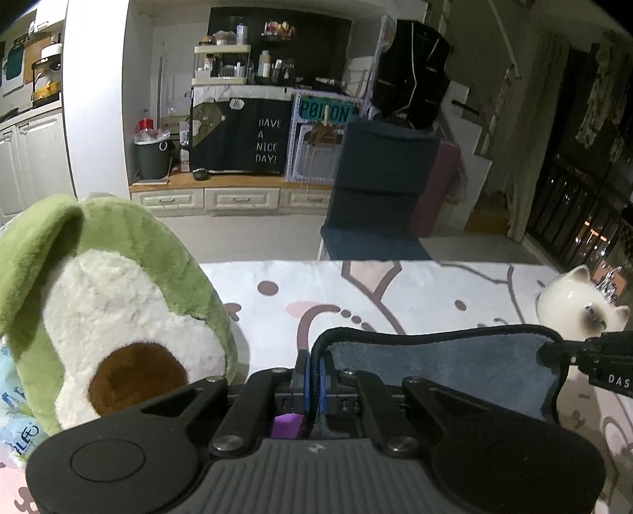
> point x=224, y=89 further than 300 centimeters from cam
no
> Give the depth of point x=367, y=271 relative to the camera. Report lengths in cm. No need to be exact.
40 centimeters
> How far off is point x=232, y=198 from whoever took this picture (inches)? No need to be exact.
70 inches
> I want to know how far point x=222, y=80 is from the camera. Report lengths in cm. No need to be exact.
134 centimeters
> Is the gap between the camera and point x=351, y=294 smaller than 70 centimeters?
yes
